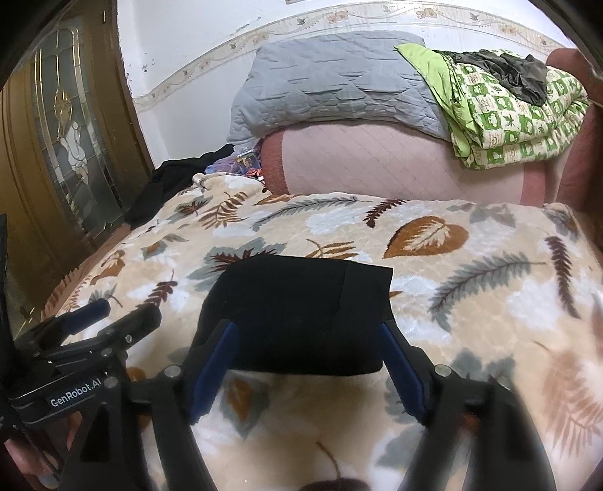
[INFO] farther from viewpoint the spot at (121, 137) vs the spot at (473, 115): the spot at (121, 137)
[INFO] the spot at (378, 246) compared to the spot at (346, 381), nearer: the spot at (346, 381)
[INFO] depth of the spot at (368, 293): 23.3 centimeters
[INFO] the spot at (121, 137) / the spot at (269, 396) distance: 137.5 centimeters
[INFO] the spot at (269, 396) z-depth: 20.2 centimeters
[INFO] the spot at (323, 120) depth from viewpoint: 53.6 centimeters
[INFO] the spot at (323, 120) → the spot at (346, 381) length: 56.3 centimeters
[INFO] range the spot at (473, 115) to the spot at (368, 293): 40.8 centimeters
